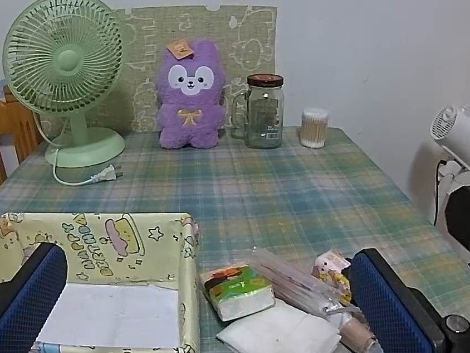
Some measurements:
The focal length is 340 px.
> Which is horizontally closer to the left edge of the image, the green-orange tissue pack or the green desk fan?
the green desk fan
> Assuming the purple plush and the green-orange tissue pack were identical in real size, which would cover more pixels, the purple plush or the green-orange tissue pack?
the green-orange tissue pack
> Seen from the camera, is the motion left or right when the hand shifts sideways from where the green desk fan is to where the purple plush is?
right
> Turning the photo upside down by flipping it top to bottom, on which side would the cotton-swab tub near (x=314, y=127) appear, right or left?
right
